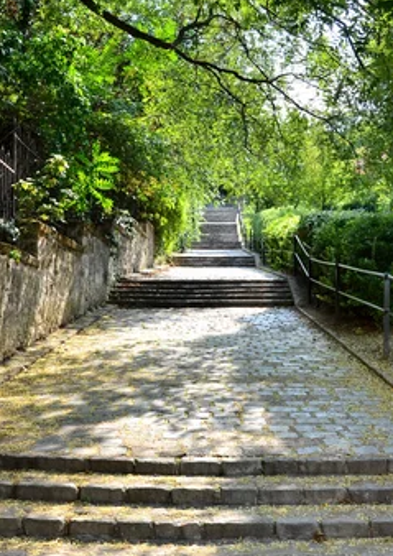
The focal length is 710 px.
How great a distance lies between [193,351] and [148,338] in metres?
1.25

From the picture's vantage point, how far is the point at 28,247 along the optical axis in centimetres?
867

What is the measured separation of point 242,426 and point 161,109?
8.95 metres

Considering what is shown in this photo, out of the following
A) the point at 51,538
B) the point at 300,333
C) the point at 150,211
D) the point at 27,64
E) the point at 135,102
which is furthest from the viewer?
the point at 150,211

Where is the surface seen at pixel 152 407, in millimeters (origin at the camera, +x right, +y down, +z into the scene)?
(-385, 1120, 6136)

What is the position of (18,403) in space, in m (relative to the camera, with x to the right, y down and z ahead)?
(-1.56, 1.10, 6.21)

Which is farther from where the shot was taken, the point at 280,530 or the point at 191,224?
the point at 191,224

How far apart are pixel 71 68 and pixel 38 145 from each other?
188 cm

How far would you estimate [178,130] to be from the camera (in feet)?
44.2

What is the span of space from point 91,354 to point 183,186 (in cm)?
690

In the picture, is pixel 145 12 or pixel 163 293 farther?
pixel 163 293

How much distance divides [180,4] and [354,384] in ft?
22.3

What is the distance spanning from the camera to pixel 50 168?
9.20m

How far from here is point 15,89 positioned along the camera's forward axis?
27.8 ft

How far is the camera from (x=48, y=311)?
9.55m

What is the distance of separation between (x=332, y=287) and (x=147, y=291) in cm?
484

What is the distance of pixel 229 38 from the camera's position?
428 inches

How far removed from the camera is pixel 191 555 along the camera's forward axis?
372 centimetres

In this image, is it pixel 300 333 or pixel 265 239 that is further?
pixel 265 239

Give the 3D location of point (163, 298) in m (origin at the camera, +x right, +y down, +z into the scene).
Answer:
(-0.66, 0.41, 14.18)

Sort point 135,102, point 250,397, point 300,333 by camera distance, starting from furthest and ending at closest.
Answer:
point 135,102 > point 300,333 > point 250,397

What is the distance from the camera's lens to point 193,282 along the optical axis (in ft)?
50.0

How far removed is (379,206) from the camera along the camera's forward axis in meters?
18.6
